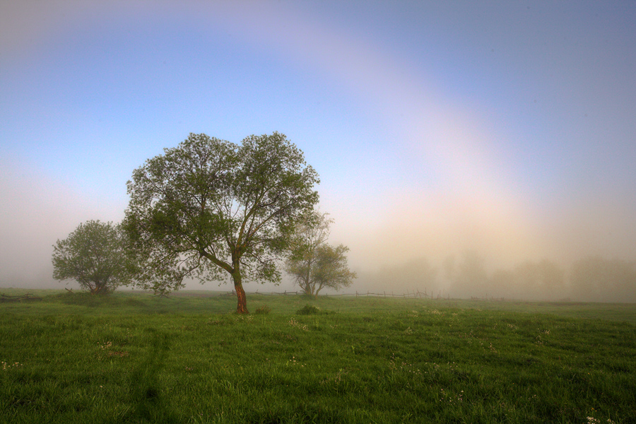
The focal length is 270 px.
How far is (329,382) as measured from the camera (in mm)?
6516

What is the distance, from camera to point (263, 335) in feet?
41.5

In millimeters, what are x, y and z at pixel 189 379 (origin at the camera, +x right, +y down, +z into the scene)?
(-3237, 4212, 6664)

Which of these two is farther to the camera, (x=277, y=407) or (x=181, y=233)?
(x=181, y=233)

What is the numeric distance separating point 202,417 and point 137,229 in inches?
910

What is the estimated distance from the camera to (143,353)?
933 centimetres

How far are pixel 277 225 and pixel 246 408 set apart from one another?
68.9 ft

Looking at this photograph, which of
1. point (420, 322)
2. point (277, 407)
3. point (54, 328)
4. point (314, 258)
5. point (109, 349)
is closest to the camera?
point (277, 407)

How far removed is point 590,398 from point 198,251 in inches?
972

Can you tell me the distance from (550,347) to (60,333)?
21031 millimetres

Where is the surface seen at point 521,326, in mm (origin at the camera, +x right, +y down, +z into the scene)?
(12717, 7119, 16562)

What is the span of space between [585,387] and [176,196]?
27.0 meters

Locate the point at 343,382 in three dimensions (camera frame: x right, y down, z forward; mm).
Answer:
(621, 4225, 6574)

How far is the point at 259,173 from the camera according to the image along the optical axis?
25500mm

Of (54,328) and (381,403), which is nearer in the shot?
(381,403)

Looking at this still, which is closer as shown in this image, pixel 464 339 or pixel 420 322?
pixel 464 339

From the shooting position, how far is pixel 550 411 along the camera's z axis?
5.29m

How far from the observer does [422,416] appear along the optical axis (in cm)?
496

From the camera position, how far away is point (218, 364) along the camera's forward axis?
26.5ft

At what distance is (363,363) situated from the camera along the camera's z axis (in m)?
8.43

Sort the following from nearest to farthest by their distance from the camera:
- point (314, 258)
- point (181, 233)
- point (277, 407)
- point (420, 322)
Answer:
point (277, 407)
point (420, 322)
point (181, 233)
point (314, 258)

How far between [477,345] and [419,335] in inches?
110

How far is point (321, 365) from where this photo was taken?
26.8 ft
